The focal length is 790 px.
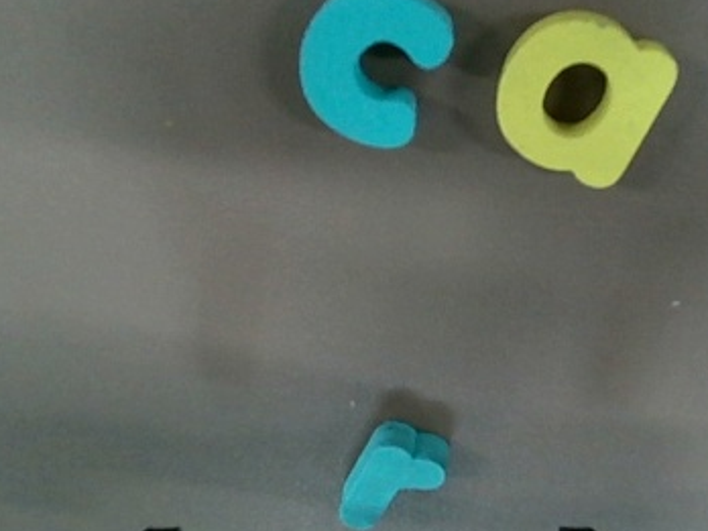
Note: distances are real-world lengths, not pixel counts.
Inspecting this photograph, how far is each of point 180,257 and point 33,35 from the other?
45 mm

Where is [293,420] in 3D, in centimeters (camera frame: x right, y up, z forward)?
(-1.2, -3.2, 16.4)

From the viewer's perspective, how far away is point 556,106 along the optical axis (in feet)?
0.417

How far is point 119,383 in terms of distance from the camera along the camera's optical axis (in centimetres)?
16.5

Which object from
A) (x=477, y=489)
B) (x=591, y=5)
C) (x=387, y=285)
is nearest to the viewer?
(x=591, y=5)

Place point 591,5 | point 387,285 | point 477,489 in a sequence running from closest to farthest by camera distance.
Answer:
1. point 591,5
2. point 387,285
3. point 477,489

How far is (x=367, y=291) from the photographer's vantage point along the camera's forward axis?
14.8 cm

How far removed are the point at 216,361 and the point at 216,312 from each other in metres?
0.011

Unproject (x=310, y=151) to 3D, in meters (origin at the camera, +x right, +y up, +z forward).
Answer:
(-0.007, 0.020, 0.137)

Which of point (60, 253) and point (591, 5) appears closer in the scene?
point (591, 5)

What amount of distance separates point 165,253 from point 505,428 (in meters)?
0.075

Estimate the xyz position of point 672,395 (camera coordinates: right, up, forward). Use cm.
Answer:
(6.3, -2.6, 15.1)

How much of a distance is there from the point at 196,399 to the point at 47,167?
5.4 centimetres

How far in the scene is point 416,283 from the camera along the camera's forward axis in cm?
14.6

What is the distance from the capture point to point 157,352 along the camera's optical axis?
16.0 cm

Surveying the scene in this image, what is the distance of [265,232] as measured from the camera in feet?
0.476

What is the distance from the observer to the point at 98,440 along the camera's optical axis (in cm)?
17.3

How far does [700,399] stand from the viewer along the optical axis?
0.493 feet

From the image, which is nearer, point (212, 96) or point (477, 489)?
point (212, 96)

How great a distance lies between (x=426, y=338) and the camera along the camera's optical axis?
0.151 meters

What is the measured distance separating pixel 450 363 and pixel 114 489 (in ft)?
0.269

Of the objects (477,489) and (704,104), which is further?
(477,489)

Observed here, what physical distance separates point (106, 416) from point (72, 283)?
32mm
